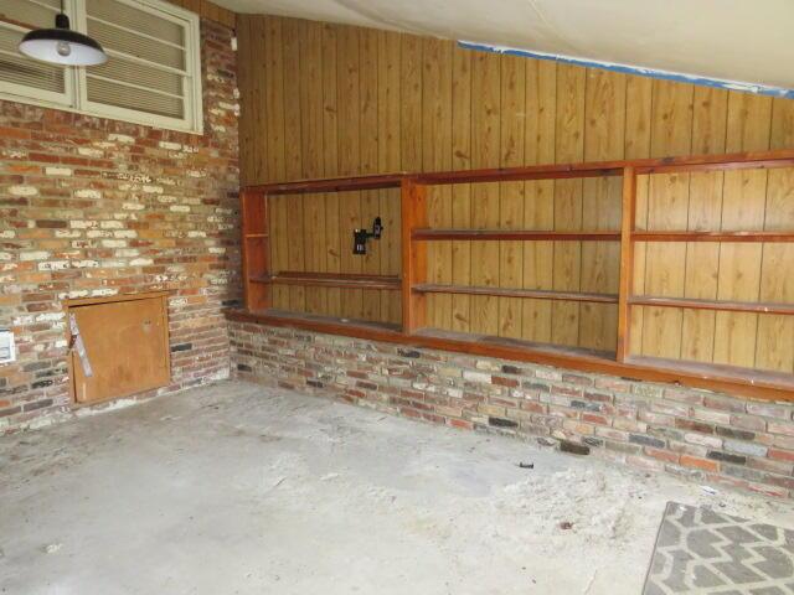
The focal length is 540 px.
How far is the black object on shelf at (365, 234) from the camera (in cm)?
429.7
